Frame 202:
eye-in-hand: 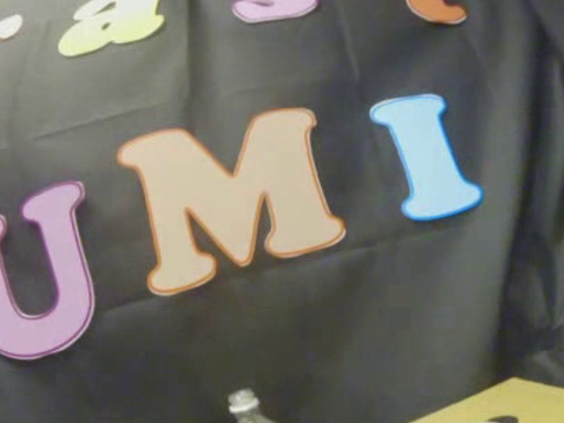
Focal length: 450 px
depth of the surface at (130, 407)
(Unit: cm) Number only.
74.5
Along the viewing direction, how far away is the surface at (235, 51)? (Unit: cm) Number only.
93.9
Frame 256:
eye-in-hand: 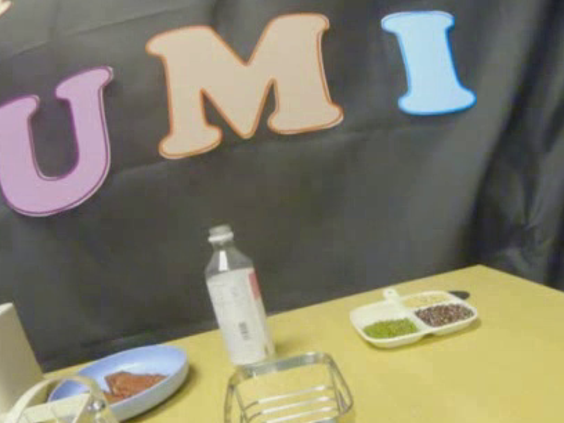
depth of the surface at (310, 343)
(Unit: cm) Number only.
60.6
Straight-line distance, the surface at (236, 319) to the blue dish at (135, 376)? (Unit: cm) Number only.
19.5
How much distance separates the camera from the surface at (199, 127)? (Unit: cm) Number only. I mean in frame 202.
87.9
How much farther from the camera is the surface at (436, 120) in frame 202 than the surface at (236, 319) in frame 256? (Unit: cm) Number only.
40.4
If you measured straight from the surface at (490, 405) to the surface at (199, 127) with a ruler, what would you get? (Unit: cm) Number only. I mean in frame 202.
79.7
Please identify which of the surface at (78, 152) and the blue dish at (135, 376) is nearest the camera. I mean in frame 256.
blue dish at (135, 376)
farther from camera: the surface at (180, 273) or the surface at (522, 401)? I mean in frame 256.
surface at (180, 273)
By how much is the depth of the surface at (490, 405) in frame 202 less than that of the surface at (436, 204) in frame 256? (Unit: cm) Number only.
29.1
